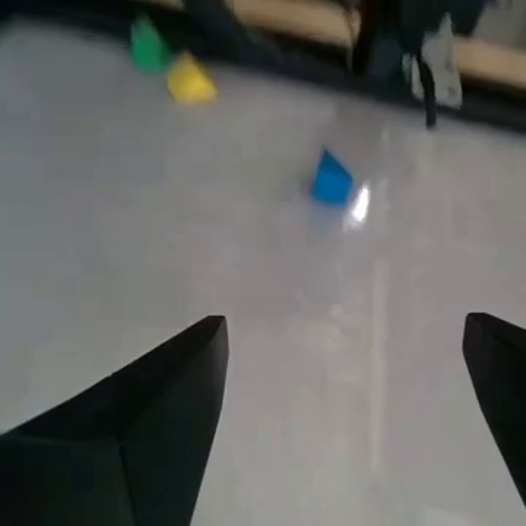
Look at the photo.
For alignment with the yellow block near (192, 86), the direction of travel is left.
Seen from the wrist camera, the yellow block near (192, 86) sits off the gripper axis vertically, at fifty-four millimetres up.
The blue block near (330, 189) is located two hundred sixty-six millimetres from the end effector's fingertips.
